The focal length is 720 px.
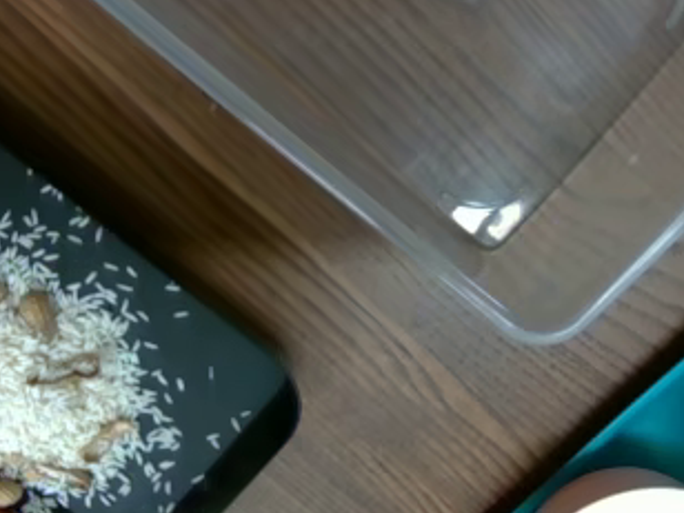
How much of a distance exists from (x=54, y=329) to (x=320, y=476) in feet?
0.447

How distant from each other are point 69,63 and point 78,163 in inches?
1.59

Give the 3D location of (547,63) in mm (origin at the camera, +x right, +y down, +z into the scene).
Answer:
(88, -82, 306)

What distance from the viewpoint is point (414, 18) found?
0.305m

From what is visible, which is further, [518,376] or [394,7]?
[518,376]

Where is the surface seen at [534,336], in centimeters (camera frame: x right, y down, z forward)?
(6.1, 2.6, 22.4)

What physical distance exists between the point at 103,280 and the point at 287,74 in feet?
0.391

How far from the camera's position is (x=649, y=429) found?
32.3 centimetres

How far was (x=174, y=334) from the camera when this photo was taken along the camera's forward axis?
329 millimetres

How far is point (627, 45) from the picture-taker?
304 millimetres

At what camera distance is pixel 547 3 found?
0.302 m

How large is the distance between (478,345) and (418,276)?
4.3cm

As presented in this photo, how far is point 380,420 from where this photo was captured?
337mm

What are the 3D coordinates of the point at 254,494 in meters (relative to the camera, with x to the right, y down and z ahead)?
(-0.042, 0.115, 0.346)

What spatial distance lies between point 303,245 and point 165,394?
93mm

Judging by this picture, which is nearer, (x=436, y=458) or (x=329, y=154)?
(x=329, y=154)

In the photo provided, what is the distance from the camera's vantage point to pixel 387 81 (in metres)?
0.310

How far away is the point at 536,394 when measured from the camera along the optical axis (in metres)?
0.333

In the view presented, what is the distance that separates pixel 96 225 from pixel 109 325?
0.044 metres

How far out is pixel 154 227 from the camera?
12.78 inches

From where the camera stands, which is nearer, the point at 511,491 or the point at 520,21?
the point at 520,21
